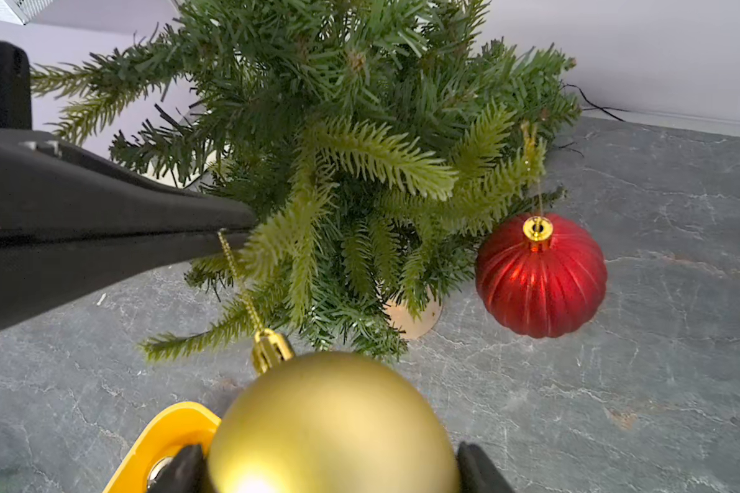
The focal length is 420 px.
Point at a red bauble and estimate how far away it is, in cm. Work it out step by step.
Location: (541, 273)
Edge pixels: (541, 220), (541, 337)
Size in pixels = 337 - 220 = 117 px
Actual size ≈ 5.0 cm
Distance = focal length · actual size / size in pixels = 420 · 5.0 / 117 = 17.9 cm
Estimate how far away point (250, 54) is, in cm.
21.2
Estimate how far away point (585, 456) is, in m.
0.325
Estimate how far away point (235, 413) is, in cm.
8.5
